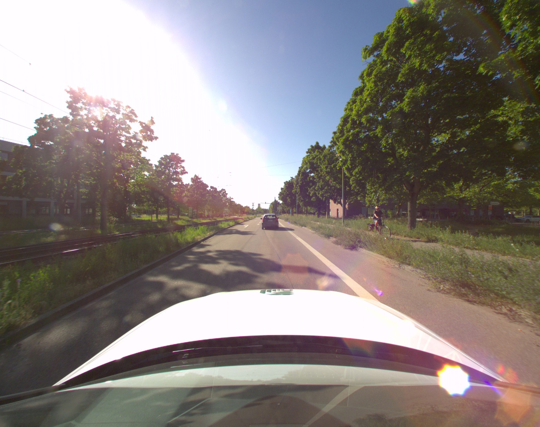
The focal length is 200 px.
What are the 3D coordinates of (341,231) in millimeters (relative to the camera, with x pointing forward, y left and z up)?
(10099, -3396, -965)

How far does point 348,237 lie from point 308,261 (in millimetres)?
3382

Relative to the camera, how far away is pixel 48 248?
35.3 feet

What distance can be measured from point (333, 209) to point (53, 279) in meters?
68.8

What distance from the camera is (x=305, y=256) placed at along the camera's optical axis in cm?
716

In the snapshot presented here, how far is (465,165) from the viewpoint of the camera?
10686 millimetres

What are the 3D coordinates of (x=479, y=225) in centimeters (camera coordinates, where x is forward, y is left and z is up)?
(2013, -2046, -131)

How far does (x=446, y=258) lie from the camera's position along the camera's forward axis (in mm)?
4520

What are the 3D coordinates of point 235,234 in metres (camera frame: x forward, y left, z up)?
(14.85, 2.81, -1.63)

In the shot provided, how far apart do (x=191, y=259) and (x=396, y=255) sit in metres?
6.54

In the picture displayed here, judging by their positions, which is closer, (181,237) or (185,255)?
(185,255)

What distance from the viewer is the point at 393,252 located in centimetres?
611

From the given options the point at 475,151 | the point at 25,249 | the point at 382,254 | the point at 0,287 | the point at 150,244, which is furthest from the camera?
the point at 25,249

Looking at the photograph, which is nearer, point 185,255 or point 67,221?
point 185,255

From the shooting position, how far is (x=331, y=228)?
13.1 meters

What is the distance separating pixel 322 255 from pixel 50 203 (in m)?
54.3

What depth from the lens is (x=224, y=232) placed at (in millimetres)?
16316

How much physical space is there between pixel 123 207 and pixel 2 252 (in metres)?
34.6

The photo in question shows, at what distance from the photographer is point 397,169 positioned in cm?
1195

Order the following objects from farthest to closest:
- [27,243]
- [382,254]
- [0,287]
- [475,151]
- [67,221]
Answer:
[67,221] > [27,243] > [475,151] > [382,254] > [0,287]

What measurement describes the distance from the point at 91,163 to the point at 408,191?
22.8m

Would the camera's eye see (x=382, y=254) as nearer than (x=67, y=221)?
Yes

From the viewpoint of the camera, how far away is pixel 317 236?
508 inches
